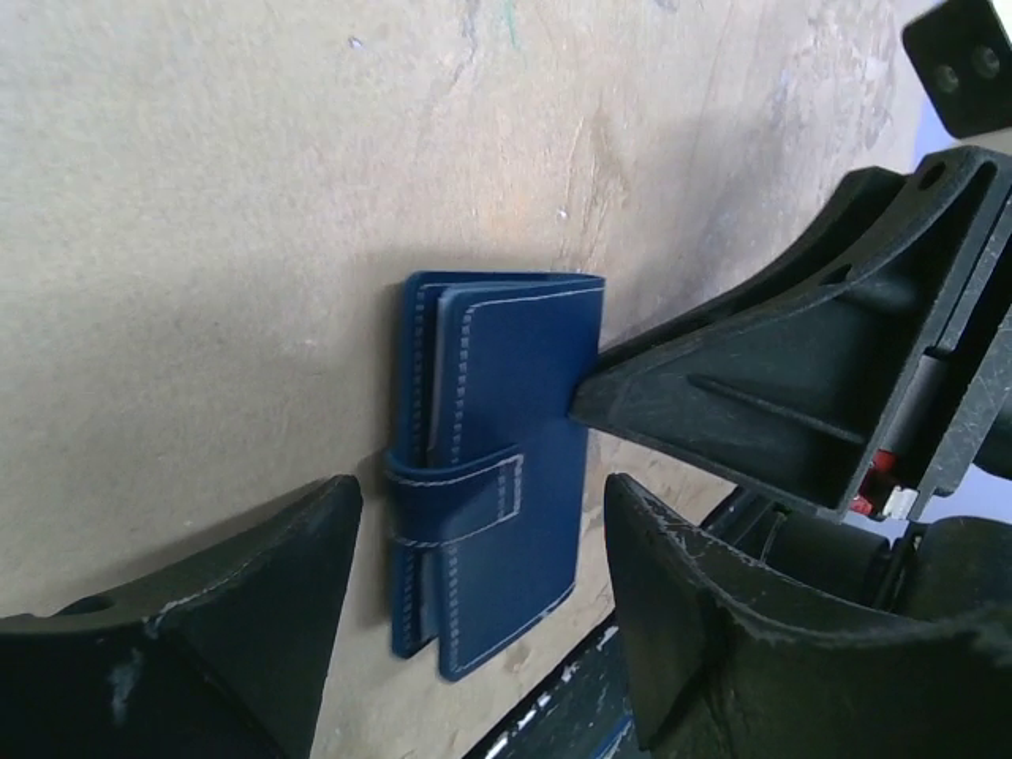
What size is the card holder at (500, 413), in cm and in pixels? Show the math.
Actual span ≈ 11.0 cm
Edge pixels: (468, 672), (505, 274)
Span in pixels = sqrt((505 - 468)^2 + (672 - 274)^2) = 400 px
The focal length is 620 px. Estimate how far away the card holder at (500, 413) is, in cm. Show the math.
Depth = focal length * actual span / span in pixels = 620 * 11.0 / 400 = 17.1 cm
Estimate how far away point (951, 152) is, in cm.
15.4
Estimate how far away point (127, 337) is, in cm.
11.1
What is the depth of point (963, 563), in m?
0.28
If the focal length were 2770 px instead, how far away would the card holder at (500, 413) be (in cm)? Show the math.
Depth = focal length * actual span / span in pixels = 2770 * 11.0 / 400 = 76.2 cm
